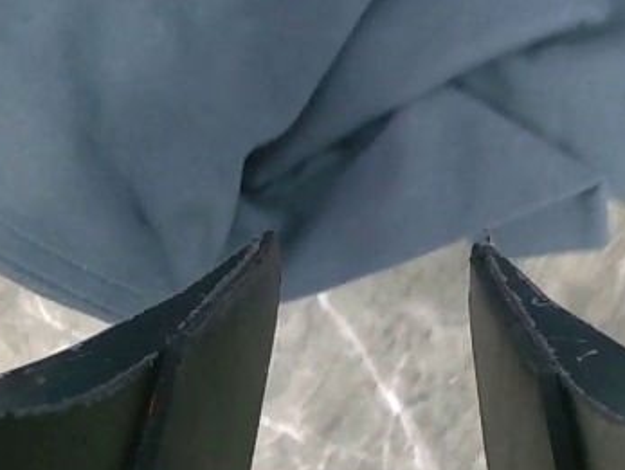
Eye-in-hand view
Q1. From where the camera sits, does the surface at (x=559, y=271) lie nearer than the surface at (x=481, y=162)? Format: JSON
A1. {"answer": false}

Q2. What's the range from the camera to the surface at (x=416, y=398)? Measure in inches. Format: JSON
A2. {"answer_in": 9.8}

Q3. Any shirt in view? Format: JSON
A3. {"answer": true}

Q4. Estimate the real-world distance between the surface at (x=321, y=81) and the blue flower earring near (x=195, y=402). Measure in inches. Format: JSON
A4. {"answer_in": null}

